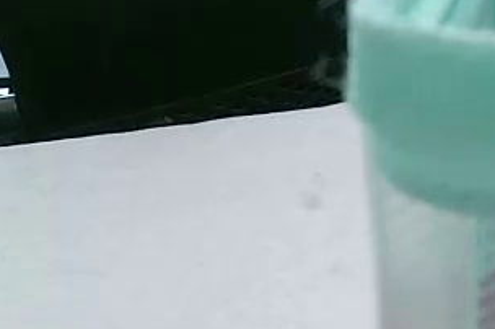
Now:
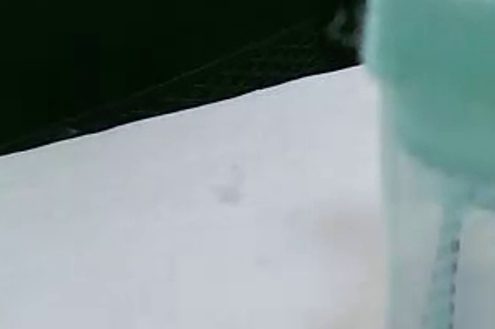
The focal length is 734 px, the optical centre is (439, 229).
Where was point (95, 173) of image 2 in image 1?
[185, 163]
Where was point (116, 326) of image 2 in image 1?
[191, 312]
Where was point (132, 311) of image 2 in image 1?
[208, 301]
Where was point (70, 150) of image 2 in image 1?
[165, 138]
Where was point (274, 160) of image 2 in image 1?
[355, 173]
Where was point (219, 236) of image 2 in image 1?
[296, 240]
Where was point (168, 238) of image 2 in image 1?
[248, 235]
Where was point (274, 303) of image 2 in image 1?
[342, 312]
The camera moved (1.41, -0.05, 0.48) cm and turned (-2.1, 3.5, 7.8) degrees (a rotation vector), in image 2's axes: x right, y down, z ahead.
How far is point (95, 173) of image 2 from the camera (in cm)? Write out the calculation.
In image 1: (185, 163)
Lens distortion: small
Without the rotation = (185, 163) rotated by (2.1, -3.5, -7.8) degrees = (124, 173)
Parallax in x = 124 - 95 = 29 px
Pixels from centre = 124 - 439 = -315 px
Depth = (focal length * move right - pixels from centre * move ahead) / parallax = (734 * 1.41 - (-315) * 0.48) / 29 = (1034.94 - (-151.2)) / 29 = 1186.14 / 29 = 40.9 cm
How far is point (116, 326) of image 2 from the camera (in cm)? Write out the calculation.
In image 1: (191, 312)
Lens distortion: small
Without the rotation = (191, 312) rotated by (2.1, -3.5, -7.8) degrees = (153, 323)
Parallax in x = 153 - 116 = 37 px
Pixels from centre = 153 - 439 = -286 px
Depth = (focal length * move right - pixels from centre * move ahead) / parallax = (734 * 1.41 - (-286) * 0.48) / 37 = (1034.94 - (-137.28)) / 37 = 1172.22 / 37 = 31.7 cm
